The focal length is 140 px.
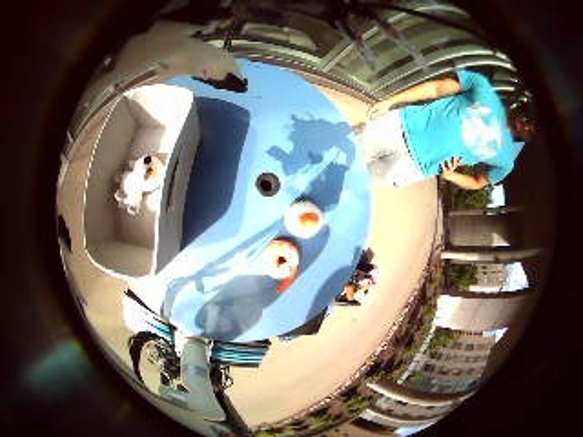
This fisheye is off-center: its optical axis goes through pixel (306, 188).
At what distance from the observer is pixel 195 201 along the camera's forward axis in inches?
11.31

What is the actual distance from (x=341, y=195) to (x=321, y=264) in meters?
0.277

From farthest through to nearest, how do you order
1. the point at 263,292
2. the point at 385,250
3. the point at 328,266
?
1. the point at 385,250
2. the point at 328,266
3. the point at 263,292

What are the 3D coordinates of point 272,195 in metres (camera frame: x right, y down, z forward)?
(-0.092, -0.017, 0.390)

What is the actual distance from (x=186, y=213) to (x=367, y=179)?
0.726m

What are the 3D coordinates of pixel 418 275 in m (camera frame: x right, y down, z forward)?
(3.927, 2.550, 3.426)

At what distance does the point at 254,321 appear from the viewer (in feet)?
1.082

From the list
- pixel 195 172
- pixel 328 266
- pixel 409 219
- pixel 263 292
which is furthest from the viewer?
pixel 409 219

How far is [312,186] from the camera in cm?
47.0

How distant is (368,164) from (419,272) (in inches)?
209.48

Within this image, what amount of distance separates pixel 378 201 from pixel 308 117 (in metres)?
1.879

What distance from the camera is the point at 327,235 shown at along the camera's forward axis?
0.493 metres

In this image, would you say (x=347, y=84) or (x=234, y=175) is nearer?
(x=234, y=175)

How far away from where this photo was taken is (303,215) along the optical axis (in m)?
0.375

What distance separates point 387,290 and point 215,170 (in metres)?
3.213

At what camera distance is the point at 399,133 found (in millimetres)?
514

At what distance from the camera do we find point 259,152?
38.1 centimetres

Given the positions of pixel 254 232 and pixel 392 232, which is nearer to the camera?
pixel 254 232

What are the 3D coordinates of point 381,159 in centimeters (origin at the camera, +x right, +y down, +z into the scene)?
(44.1, -24.0, 69.4)

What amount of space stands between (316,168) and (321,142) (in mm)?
114

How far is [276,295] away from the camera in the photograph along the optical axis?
0.378 metres

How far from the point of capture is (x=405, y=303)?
2937 millimetres

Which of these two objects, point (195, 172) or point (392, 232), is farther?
point (392, 232)
